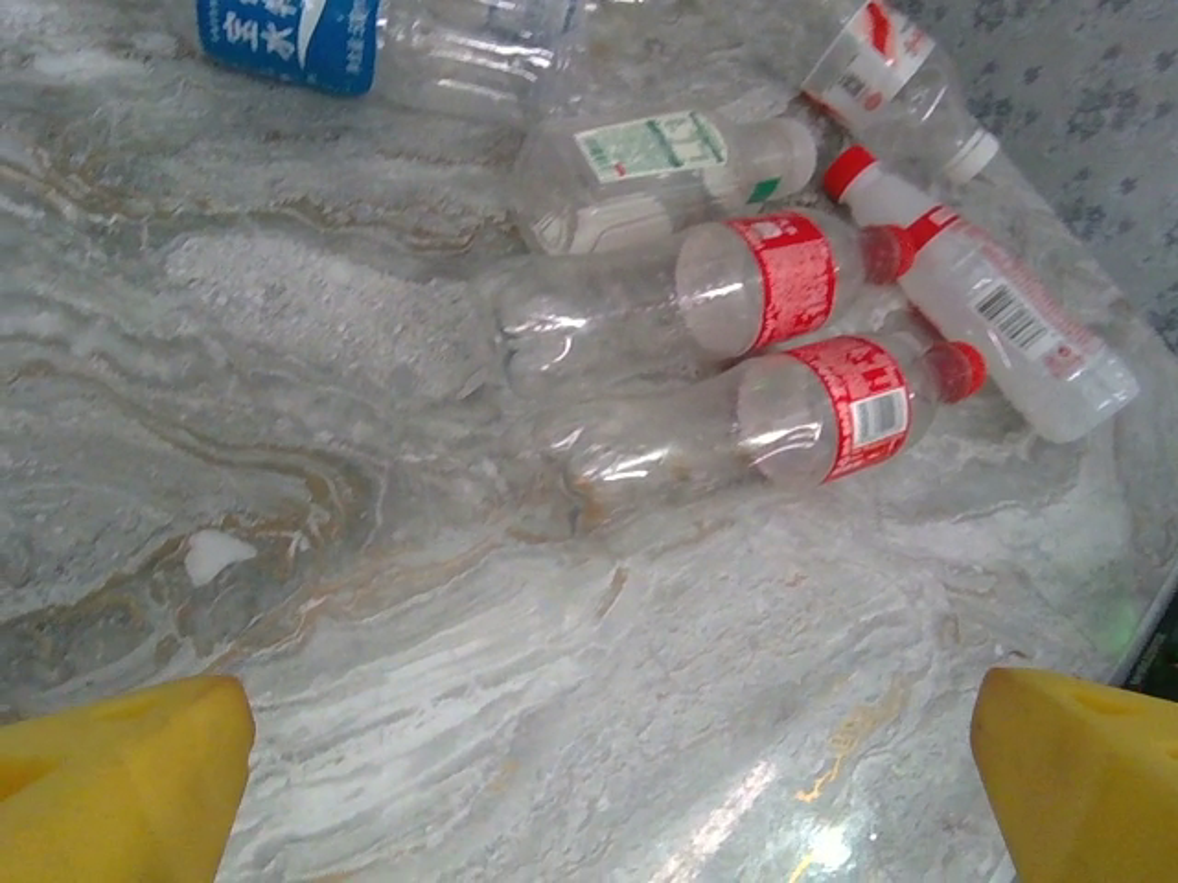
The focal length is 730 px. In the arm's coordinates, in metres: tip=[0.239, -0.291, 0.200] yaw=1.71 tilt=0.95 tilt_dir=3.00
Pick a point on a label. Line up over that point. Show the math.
Label: pixel (317, 45)
Going straight down, the gripper lands at: (418, 758)
Offset right in the picture ≈ -0.078 m
Offset up in the picture ≈ 0.268 m
Picture right, in the arm's axes = (cos(yaw), sin(yaw)) = (cos(1.71), sin(1.71)) = (-0.139, 0.990)
Picture up, in the arm's axes = (-sin(yaw), cos(yaw)) = (-0.990, -0.139)
Move = offset right · picture right + offset up · picture up = -0.078 · (-0.139, 0.990) + 0.268 · (-0.990, -0.139) = (-0.254, -0.114) m
New position = tip + move = (0.239, -0.291) + (-0.254, -0.114) = (-0.015, -0.405) m
Distance to move = √((-0.254)² + (-0.114)²) = 0.278 m
Already lined up (within 0.02 m)? 0.278 ≥ 0.02, so no
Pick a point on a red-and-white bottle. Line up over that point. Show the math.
Red-and-white bottle: pixel (1057, 372)
Going straight down, the gripper lands at: (418, 758)
Offset right in the picture ≈ 0.298 m
Offset up in the picture ≈ 0.185 m
Picture right, in the arm's axes = (cos(yaw), sin(yaw)) = (cos(1.71), sin(1.71)) = (-0.139, 0.990)
Picture up, in the arm's axes = (-sin(yaw), cos(yaw)) = (-0.990, -0.139)
Move = offset right · picture right + offset up · picture up = 0.298 · (-0.139, 0.990) + 0.185 · (-0.990, -0.139) = (-0.225, 0.269) m
New position = tip + move = (0.239, -0.291) + (-0.225, 0.269) = (0.014, -0.022) m
Distance to move = √((-0.225)² + 0.269²) = 0.351 m
Already lined up (within 0.02 m)? 0.351 ≥ 0.02, so no
